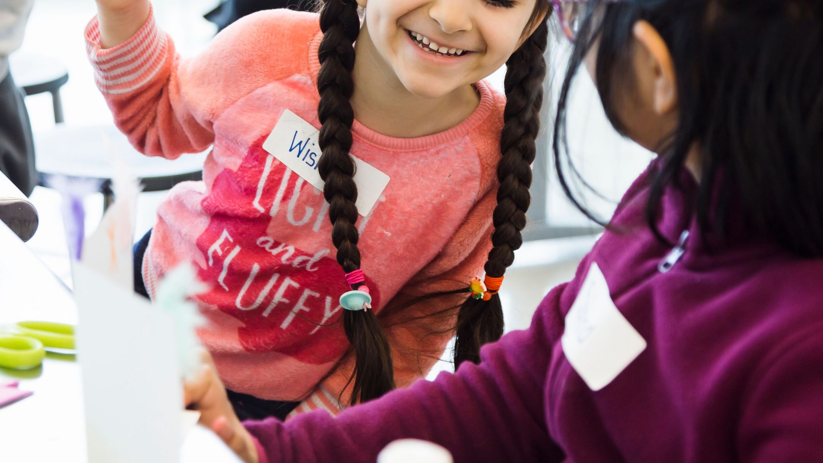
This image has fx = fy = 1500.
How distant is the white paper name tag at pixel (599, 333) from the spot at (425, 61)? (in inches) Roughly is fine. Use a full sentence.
The Euclidean distance from the spot at (425, 61) to the white paper name tag at pixel (599, 333) measures 13 in.
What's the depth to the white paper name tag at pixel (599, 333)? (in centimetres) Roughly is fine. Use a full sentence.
The white paper name tag at pixel (599, 333) appears at a camera distance of 98 cm.
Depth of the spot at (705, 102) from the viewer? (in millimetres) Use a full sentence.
From the lens, the spot at (705, 102) is about 903 mm away.
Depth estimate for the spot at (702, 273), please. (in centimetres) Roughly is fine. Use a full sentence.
Seen from the camera, the spot at (702, 273) lies at a depth of 95 cm.
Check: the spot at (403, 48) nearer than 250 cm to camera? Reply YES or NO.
YES
